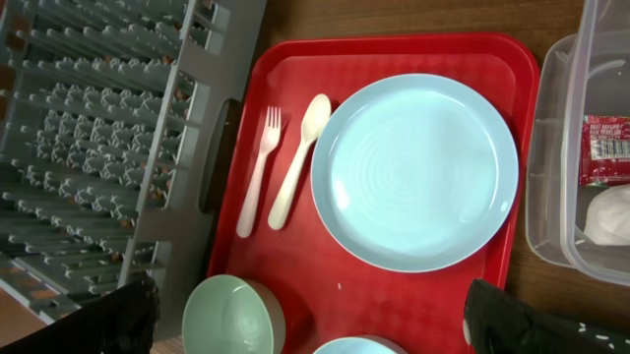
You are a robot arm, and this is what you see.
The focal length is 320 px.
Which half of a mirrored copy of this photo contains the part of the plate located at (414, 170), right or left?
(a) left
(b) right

a

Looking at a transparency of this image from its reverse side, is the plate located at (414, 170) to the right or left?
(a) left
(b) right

a

